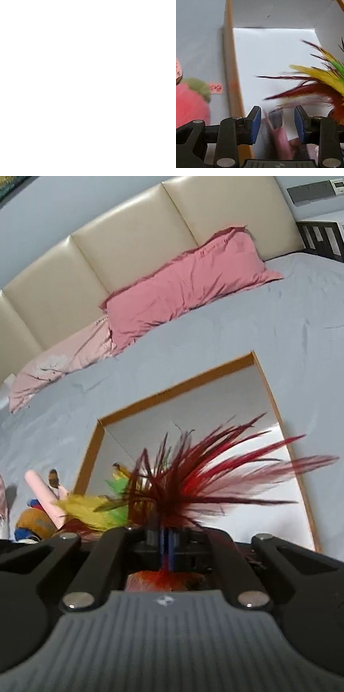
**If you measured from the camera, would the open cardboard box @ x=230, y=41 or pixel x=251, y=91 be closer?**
the open cardboard box @ x=230, y=41

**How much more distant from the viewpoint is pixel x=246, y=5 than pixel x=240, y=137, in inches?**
around 7.5 inches

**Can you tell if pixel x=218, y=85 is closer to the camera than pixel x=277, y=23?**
yes

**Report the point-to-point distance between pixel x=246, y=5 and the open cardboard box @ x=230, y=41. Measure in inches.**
around 4.5 inches

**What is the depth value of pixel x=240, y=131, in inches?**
around 4.1 inches

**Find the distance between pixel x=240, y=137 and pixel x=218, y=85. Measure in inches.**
around 8.2 inches

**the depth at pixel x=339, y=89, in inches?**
around 6.8 inches

